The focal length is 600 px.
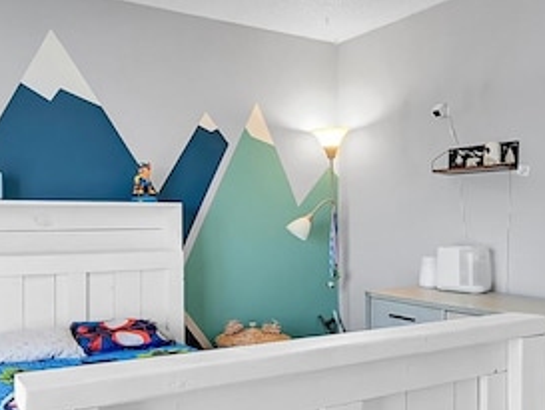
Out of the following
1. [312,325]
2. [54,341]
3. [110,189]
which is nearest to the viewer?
[54,341]

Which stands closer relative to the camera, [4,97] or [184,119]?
[4,97]

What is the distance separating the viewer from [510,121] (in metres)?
2.92

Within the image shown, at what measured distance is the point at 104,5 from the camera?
312cm

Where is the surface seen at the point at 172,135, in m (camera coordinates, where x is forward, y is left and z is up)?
(3.32, 0.57, 0.39)

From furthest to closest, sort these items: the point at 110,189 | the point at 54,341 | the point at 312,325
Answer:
1. the point at 312,325
2. the point at 110,189
3. the point at 54,341

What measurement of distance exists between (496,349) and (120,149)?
7.83ft

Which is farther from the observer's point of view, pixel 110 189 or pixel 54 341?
pixel 110 189

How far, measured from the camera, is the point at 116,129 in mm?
3148

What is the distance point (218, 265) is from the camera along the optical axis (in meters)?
3.45

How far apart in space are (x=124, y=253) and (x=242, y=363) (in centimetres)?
227

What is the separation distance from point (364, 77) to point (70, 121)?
1799 mm

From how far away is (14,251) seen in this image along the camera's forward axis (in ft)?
9.19

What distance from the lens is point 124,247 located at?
309 centimetres

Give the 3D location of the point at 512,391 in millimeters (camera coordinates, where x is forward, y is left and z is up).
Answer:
(1220, -474, -371)

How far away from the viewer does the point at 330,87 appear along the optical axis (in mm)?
3955

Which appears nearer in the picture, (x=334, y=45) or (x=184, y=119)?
(x=184, y=119)

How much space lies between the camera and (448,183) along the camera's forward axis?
3.20 meters

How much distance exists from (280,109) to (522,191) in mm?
1508

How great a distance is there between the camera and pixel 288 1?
126 inches

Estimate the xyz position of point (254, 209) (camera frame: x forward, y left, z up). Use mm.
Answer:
(3598, 117, -25)

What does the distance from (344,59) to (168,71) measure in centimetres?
121

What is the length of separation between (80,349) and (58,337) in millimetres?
119
